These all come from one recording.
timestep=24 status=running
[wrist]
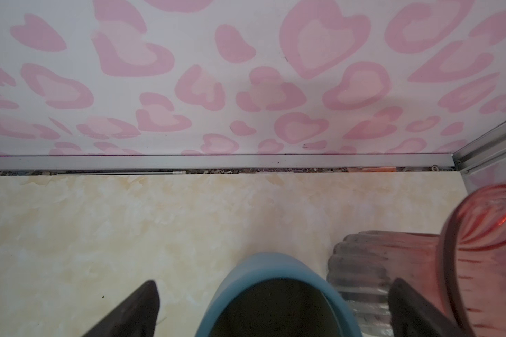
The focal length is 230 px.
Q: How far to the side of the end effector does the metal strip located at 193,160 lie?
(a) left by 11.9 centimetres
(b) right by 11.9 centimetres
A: a
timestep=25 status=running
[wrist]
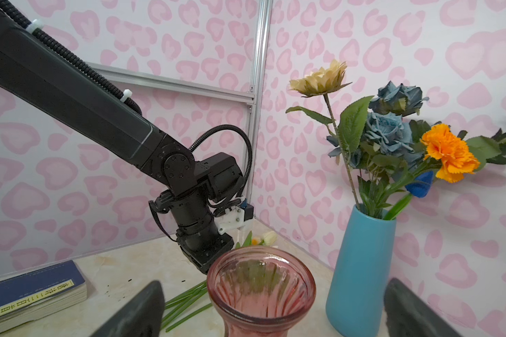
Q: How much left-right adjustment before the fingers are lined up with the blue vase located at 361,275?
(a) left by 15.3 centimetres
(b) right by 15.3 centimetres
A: b
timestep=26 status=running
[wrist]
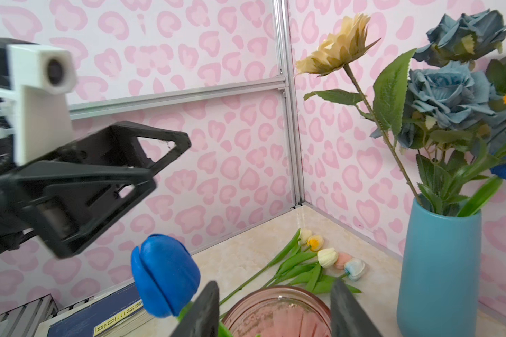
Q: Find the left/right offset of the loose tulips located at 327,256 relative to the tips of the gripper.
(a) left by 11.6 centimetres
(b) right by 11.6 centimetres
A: b
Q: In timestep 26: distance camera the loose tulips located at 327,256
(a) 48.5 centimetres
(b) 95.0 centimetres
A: a
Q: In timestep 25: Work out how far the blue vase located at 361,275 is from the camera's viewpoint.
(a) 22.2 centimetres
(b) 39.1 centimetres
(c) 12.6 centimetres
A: b
